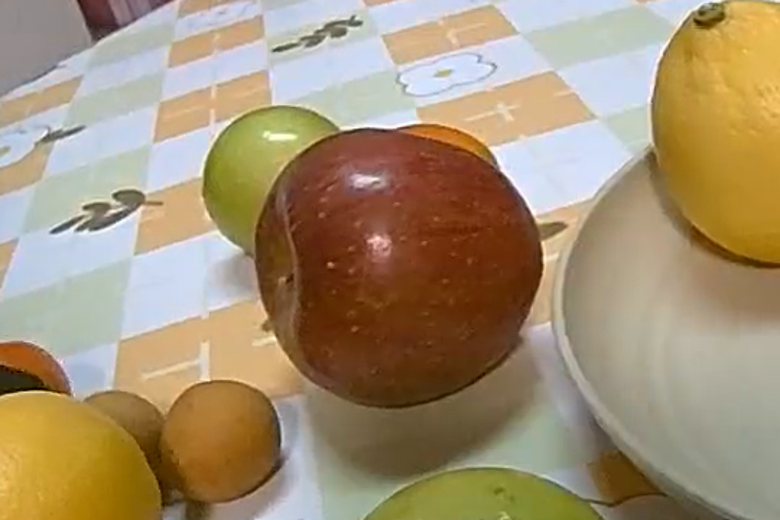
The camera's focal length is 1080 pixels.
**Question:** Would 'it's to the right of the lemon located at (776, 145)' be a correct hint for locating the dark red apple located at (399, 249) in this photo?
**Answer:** no

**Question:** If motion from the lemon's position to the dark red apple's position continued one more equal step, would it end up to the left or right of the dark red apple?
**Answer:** left

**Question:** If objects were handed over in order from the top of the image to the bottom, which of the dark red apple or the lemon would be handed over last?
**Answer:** the dark red apple

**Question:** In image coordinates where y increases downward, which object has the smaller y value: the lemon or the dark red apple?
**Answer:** the lemon

